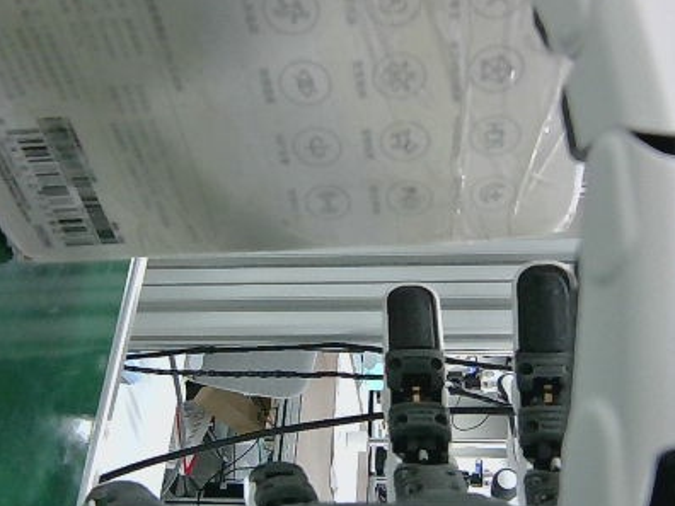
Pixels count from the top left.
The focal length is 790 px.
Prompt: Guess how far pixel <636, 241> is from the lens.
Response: around 8.2 cm

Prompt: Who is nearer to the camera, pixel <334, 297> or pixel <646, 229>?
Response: pixel <646, 229>

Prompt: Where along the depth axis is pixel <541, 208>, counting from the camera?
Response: around 22.4 cm

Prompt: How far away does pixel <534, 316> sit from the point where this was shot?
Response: around 21.1 cm

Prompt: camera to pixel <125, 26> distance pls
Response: around 18.7 cm

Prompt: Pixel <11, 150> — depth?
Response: around 21.6 cm

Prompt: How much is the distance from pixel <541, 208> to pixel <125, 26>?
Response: around 12.0 cm

